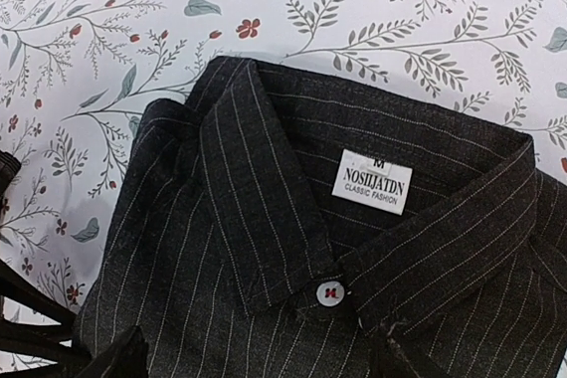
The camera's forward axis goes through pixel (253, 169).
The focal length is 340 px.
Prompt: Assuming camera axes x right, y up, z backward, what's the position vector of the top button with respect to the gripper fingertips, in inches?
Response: (1.1, 0.1, -1.4)

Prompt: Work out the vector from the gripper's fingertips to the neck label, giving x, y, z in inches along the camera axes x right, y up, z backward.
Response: (2.0, 1.8, -1.9)

